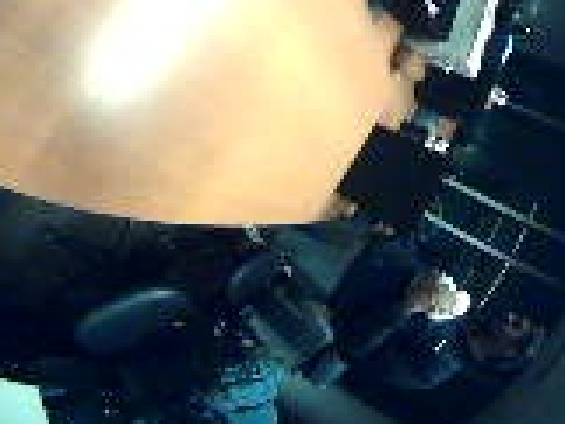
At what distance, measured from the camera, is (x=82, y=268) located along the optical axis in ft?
4.580

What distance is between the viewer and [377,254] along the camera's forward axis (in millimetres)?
975

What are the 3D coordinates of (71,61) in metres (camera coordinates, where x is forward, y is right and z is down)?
(0.177, -0.204, -0.116)

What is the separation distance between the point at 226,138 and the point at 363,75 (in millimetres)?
418

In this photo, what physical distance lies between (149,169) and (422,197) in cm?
74.5

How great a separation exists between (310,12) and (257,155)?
0.900ft

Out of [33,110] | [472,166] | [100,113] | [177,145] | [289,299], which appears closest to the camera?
[33,110]

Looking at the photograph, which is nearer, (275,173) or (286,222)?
(275,173)

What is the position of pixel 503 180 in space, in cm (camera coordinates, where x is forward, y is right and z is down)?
(437.3, 422.8, -9.7)

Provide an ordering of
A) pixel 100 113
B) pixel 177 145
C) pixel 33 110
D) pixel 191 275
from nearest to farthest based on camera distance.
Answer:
pixel 33 110, pixel 100 113, pixel 177 145, pixel 191 275

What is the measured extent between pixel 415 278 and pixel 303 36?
86.3cm

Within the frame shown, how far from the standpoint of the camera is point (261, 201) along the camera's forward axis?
0.607 m

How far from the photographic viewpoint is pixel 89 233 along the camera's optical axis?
128.0 centimetres

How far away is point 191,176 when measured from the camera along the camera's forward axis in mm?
402

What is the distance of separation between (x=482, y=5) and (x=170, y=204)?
903 millimetres

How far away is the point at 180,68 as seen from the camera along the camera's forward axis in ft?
0.857

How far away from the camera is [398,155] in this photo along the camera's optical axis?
816 mm

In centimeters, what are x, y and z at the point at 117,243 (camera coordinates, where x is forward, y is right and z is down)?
(145.8, -91.7, 26.2)

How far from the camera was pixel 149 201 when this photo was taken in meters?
0.377

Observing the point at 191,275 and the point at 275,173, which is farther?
the point at 191,275

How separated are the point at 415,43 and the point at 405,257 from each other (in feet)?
2.413

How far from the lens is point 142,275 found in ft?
5.856

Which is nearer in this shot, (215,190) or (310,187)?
(215,190)
